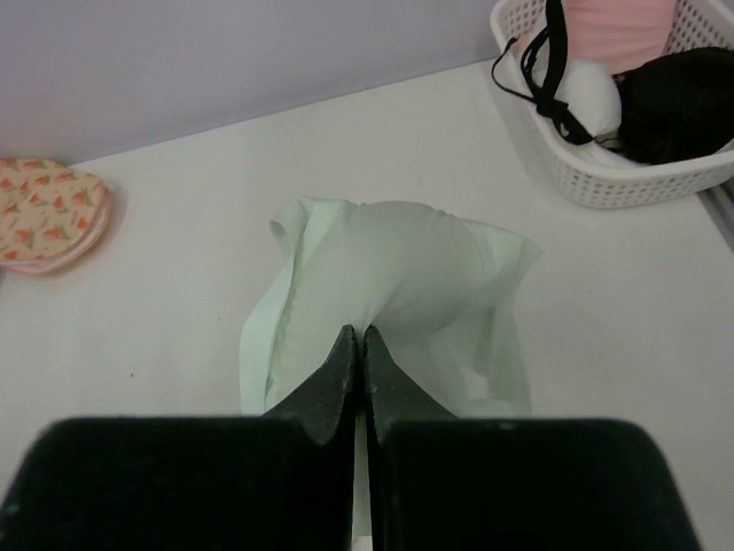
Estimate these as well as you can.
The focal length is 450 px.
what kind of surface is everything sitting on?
A plain white surface
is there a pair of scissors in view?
No, there are no scissors in view.
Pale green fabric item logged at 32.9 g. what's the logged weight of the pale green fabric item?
The pale green fabric item is logged at 32.9 g.
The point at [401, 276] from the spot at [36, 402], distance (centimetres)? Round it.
59
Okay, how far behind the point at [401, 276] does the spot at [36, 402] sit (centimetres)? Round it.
40
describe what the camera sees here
A black two-jaw gripper is over a pale mint piece of fabric on a white surface, with a floral padded item on the left and a white perforated basket of fabric items at the upper right.
